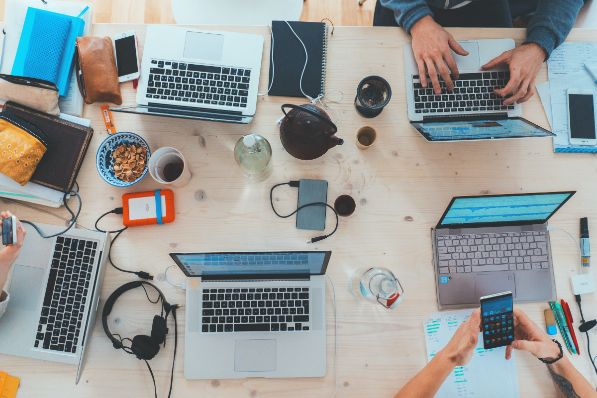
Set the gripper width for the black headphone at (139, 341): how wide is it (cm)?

16.5

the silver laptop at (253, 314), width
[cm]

33.8

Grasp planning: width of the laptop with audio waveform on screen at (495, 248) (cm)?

30.2

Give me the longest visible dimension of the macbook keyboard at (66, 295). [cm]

27.0

